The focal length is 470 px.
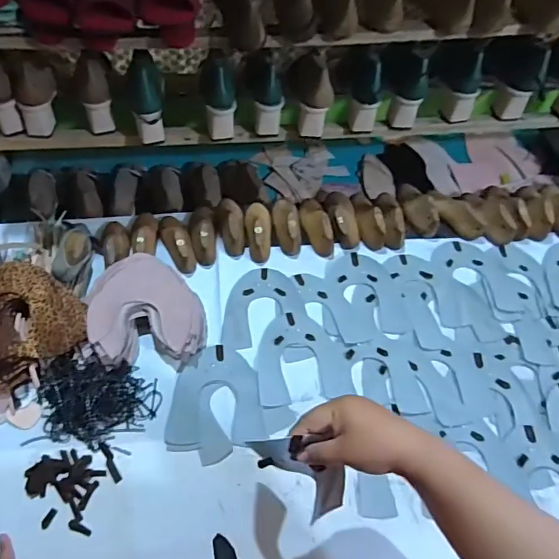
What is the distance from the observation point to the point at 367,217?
3.066 feet

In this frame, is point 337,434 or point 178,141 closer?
point 337,434

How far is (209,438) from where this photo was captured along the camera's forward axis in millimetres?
690

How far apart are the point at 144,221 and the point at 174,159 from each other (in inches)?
14.53

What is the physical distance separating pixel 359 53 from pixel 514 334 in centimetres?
59.7

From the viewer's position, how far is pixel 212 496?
64.8 centimetres

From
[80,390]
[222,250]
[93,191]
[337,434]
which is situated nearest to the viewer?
[337,434]

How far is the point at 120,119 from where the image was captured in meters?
0.91

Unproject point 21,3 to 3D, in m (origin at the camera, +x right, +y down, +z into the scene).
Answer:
(-0.388, -0.408, 0.683)

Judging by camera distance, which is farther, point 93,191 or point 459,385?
point 93,191

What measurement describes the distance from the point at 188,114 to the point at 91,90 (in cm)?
50.0

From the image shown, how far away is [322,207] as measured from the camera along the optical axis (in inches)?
37.32

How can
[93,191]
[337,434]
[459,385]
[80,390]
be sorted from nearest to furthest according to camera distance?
[337,434]
[80,390]
[459,385]
[93,191]

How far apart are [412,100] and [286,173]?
385mm

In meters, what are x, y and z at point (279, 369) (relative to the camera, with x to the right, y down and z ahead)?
(-0.005, 0.151, 0.769)

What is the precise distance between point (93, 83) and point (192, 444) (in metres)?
0.66

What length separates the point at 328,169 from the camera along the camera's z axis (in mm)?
1288

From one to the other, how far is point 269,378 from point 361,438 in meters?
0.33

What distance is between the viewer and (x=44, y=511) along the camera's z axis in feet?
1.95

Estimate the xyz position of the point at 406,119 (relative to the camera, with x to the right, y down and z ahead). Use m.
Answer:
(0.242, -0.313, 0.989)

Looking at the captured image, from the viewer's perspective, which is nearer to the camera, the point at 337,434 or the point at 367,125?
the point at 337,434

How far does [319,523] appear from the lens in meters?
0.64

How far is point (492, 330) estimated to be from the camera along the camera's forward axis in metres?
0.86
